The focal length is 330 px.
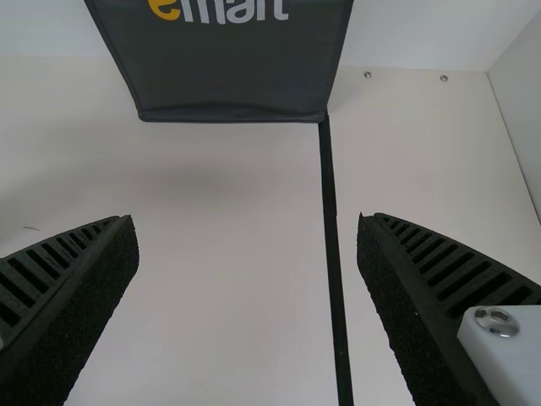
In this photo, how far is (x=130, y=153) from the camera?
498 millimetres

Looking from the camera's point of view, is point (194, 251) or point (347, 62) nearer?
point (194, 251)

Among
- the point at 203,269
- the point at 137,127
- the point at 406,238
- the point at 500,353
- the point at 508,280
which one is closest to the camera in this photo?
the point at 500,353

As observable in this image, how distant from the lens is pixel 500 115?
1.853ft

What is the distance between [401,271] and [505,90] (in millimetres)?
636

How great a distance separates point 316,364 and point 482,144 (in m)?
0.434

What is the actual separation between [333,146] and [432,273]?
45.4cm

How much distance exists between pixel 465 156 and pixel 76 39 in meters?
0.664

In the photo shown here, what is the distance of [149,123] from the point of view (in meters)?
0.522

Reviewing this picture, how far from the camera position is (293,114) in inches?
20.66

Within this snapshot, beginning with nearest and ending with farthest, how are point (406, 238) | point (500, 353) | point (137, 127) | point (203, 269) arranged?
point (500, 353) < point (406, 238) < point (203, 269) < point (137, 127)

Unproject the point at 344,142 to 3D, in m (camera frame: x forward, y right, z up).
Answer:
(0.524, 0.116, 0.095)

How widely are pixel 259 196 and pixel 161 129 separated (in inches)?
7.56

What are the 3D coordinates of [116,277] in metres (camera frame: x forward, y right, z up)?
(0.099, -0.047, -0.022)

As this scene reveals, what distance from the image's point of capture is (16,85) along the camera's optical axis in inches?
21.38

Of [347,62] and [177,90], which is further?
[347,62]

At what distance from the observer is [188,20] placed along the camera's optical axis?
35.9 cm

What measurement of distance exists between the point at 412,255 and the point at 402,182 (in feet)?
1.446

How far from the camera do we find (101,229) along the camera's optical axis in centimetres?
10.1

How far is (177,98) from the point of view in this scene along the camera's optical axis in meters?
0.483

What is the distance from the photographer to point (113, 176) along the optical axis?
48.1 cm

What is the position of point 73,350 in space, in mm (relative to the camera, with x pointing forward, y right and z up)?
(76, -46, -34)
